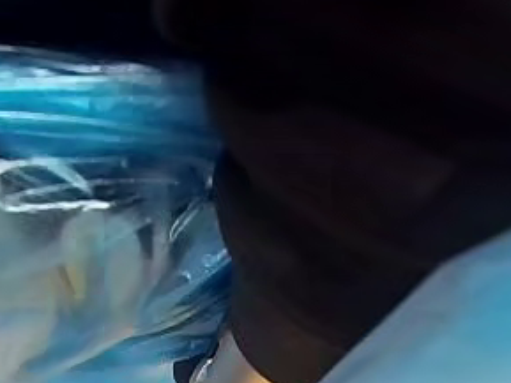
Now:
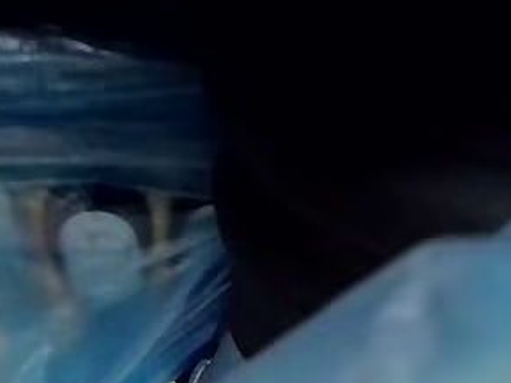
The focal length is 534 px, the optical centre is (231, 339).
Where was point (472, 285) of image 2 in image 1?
out of view
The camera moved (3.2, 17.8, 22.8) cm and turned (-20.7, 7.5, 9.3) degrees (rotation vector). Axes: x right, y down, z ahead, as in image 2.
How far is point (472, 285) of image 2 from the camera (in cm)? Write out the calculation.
Same point in image 1: out of view, so can't triangulate
Depth by eye: about 7.3 cm
